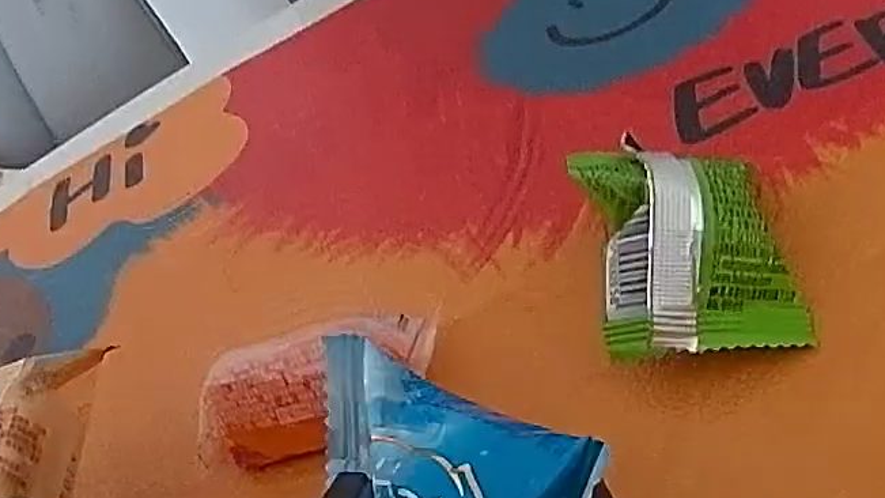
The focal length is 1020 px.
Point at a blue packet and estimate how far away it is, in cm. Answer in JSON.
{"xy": [477, 495], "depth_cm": 12.9}
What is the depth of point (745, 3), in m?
0.297
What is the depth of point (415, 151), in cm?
31.5
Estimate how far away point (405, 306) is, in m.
0.265
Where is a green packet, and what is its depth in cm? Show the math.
Location: (696, 274)
Opposite edges: (685, 157), (698, 351)
Span in pixels = √((698 - 685)² + (351 - 157)²) = 194 px
True span ≈ 4.1 cm
Depth = focal length × true span / span in pixels = 1020 × 4.1 / 194 = 21.6 cm
